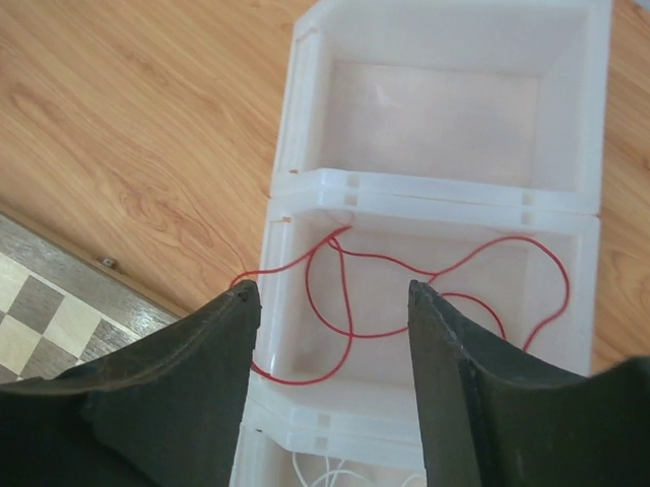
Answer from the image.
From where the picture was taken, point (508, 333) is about 278 mm away.
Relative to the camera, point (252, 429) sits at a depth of 250 mm.
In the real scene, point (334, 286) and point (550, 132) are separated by 168 mm, point to point.
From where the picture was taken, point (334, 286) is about 297 mm away.
